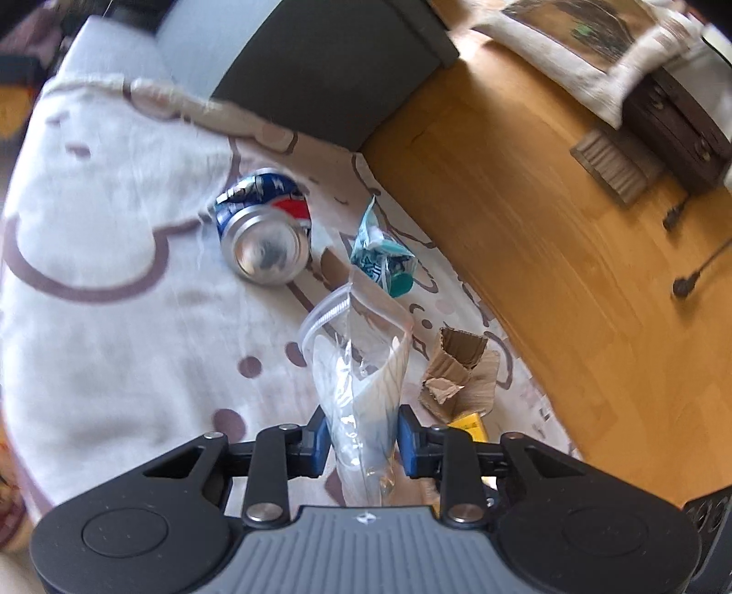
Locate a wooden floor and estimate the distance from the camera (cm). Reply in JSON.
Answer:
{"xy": [549, 206], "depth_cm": 47.2}

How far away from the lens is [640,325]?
0.415 m

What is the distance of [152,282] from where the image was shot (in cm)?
17.7

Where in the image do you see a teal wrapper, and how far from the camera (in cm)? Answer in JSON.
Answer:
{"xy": [382, 256], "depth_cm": 32.3}

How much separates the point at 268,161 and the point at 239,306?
27.7 centimetres

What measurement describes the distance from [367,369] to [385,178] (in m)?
0.592

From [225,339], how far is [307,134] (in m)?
0.471

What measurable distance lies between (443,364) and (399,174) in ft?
1.480

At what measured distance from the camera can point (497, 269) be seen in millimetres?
541

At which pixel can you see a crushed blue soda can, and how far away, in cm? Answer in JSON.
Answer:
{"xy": [266, 229], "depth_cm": 22.1}

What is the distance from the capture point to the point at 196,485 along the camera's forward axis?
6.6 cm

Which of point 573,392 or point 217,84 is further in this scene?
point 573,392

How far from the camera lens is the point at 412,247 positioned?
0.552 meters

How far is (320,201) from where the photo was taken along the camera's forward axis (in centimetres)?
42.4

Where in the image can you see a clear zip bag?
(362, 347)

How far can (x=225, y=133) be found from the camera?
0.370m

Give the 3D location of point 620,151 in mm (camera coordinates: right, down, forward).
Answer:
(395, -283, 360)

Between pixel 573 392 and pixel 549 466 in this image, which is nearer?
pixel 549 466

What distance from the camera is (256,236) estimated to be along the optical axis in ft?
0.721

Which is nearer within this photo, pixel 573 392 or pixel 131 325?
pixel 131 325

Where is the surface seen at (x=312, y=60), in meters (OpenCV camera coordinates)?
(-0.078, -0.402, 0.377)
